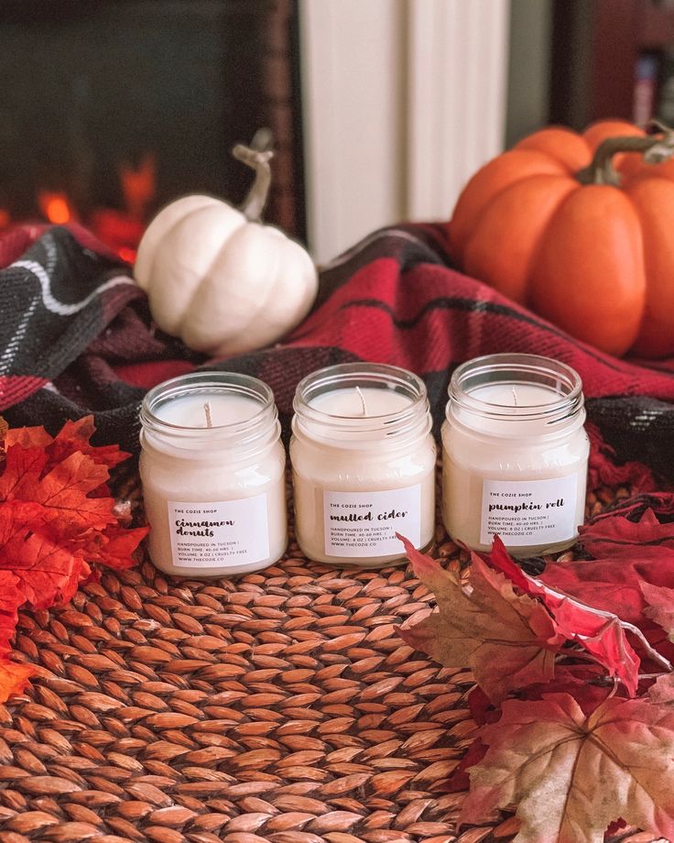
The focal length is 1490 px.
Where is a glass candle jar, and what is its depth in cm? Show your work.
Location: (362, 464)
Edge pixels: (362, 363), (364, 566)
Apparent size = √((364 - 362)² + (566 - 363)²) = 203 px
True size ≈ 9.8 cm
Distance = focal length · true size / apparent size = 1490 · 9.8 / 203 = 71.9 cm
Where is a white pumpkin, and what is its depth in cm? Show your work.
Location: (225, 271)
Edge pixels: (172, 203), (278, 337)
Apparent size = √((278 - 172)² + (337 - 203)²) = 171 px
True size ≈ 10.1 cm
Distance = focal length · true size / apparent size = 1490 · 10.1 / 171 = 88.0 cm
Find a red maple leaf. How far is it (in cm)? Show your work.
Location: (483, 628)
Edge pixels: (401, 540), (551, 675)
Apparent size = √((551 - 401)² + (675 - 540)²) = 202 px
True size ≈ 8.5 cm
Distance = focal length · true size / apparent size = 1490 · 8.5 / 202 = 62.7 cm
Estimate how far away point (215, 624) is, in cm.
71.3
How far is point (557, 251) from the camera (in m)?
0.874
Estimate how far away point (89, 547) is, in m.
0.723
